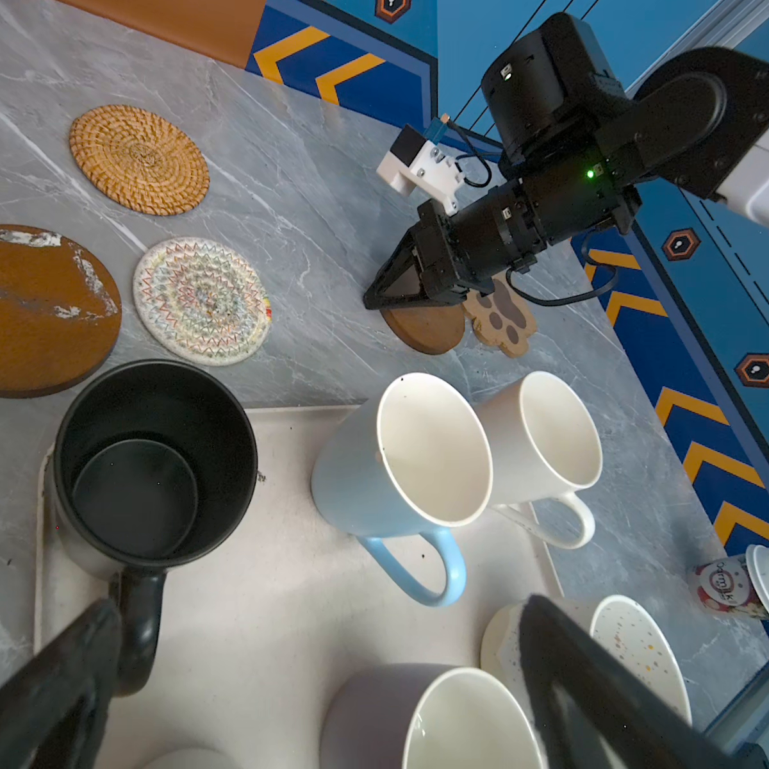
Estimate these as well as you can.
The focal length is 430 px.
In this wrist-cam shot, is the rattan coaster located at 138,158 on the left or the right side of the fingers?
left
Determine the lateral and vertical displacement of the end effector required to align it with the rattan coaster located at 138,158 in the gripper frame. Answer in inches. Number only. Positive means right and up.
(-5.8, 3.1)
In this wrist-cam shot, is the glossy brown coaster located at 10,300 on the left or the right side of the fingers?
left
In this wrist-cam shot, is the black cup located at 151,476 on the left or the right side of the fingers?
left
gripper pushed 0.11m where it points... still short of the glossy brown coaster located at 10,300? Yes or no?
Yes.
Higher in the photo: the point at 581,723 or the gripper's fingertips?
The gripper's fingertips.
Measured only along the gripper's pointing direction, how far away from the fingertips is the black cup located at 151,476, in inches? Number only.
5.8
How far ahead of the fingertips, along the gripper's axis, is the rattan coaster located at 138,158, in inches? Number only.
13.2
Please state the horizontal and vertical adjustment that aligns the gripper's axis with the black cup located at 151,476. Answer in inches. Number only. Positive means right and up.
(-3.9, -3.1)
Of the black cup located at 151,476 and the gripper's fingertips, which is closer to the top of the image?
The black cup located at 151,476.
